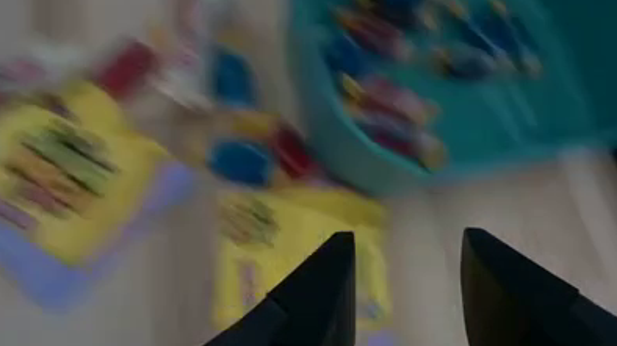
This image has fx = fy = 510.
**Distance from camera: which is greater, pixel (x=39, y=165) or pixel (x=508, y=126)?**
pixel (x=508, y=126)

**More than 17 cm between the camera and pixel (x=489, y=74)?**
yes

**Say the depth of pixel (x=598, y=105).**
~29.5 cm

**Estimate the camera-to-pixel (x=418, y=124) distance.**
~26.9 cm

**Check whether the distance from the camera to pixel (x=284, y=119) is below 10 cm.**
no

